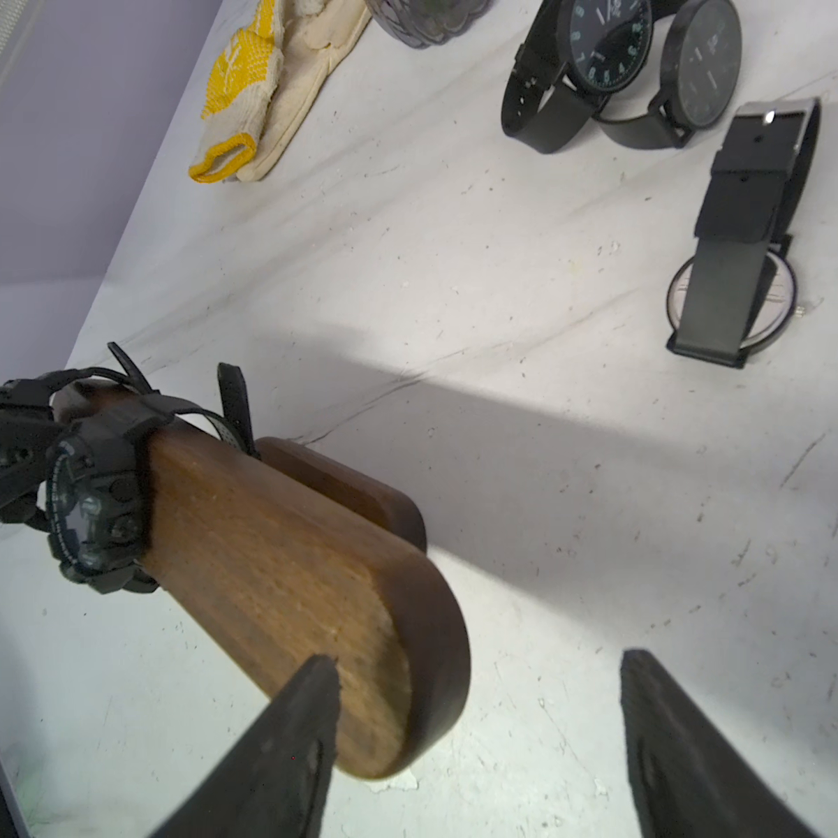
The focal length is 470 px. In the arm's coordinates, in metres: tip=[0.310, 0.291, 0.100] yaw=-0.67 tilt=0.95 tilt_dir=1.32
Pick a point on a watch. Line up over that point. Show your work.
Watch: pixel (702, 47)
Where the gripper would land: (595, 649)
Offset right in the picture ≈ 0.067 m
Offset up in the picture ≈ 0.188 m
Picture right, in the arm's axes = (cos(yaw), sin(yaw)) = (cos(-0.67), sin(-0.67)) = (0.784, -0.621)
Picture up, in the arm's axes = (-sin(yaw), cos(yaw)) = (0.621, 0.784)
Move = offset right × picture right + offset up × picture up = 0.067 × (0.784, -0.621) + 0.188 × (0.621, 0.784) = (0.169, 0.106) m
Goal = tip + move = (0.310, 0.291) + (0.169, 0.106) = (0.479, 0.397) m
Length of the move = √(0.169² + 0.106²) = 0.199 m
Already lined up (within 0.02 m)? 0.199 ≥ 0.02, so no
